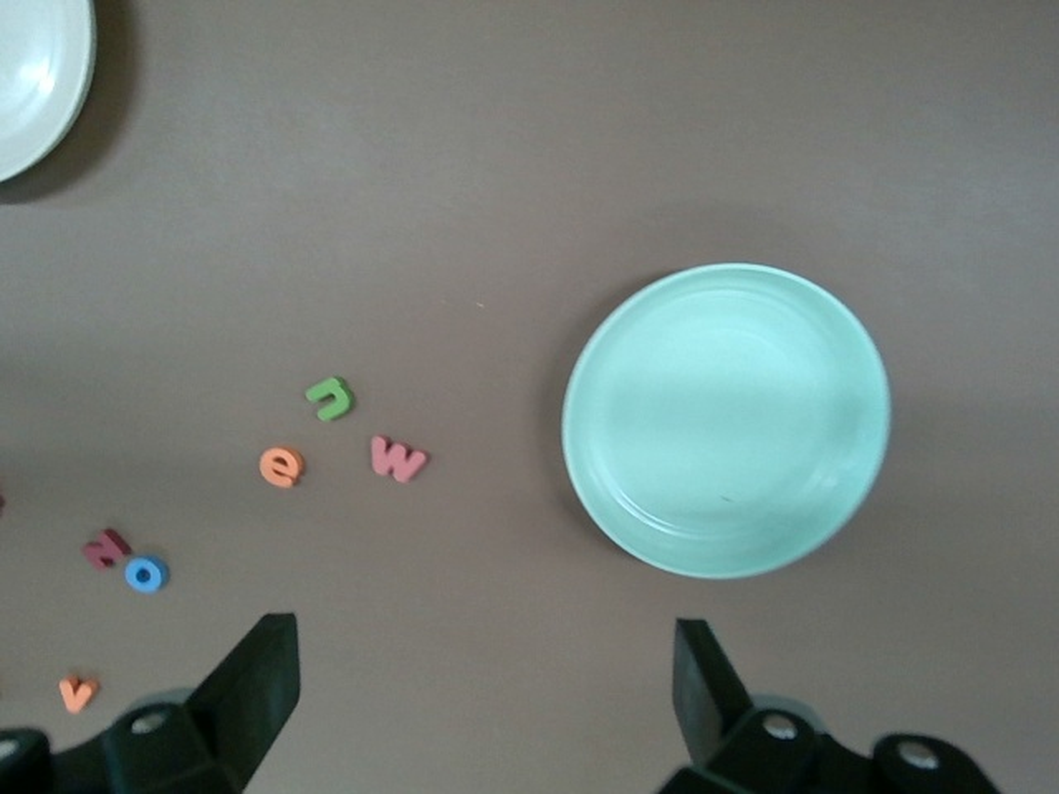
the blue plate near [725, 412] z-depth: 41.1 centimetres
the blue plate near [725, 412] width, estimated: 19.8 centimetres
